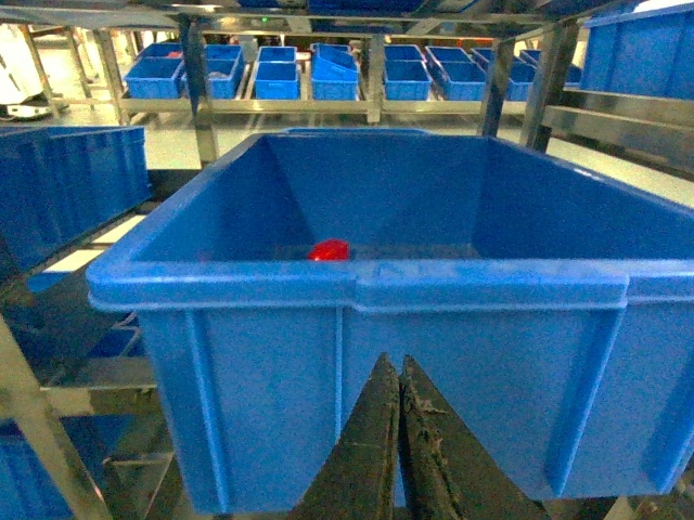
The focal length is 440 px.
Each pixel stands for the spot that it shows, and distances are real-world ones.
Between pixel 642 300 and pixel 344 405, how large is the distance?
151 mm

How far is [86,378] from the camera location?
395 mm

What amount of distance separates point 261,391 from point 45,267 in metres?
0.600

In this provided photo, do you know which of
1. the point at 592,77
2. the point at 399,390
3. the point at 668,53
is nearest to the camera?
the point at 399,390

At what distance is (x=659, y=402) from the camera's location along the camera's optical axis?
243 millimetres

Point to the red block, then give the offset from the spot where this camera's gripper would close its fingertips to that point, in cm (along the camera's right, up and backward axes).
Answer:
[328,249], offset (-4.6, 4.8, -50.3)

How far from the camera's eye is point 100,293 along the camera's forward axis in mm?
185

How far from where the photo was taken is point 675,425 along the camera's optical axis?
0.252 meters

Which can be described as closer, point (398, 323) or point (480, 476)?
point (480, 476)

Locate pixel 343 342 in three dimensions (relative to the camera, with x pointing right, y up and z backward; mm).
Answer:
(-5, -35, -205)

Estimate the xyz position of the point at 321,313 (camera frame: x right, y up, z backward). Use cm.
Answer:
(-1.5, -2.1, -19.6)

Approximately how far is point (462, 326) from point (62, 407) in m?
0.381

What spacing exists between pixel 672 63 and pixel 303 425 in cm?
97.4

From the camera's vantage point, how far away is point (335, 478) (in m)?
0.064

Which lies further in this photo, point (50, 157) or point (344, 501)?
point (50, 157)

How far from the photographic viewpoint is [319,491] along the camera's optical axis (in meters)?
0.062

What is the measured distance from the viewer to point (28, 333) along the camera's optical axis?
0.380 meters

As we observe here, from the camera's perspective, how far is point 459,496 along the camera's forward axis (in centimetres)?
6.1
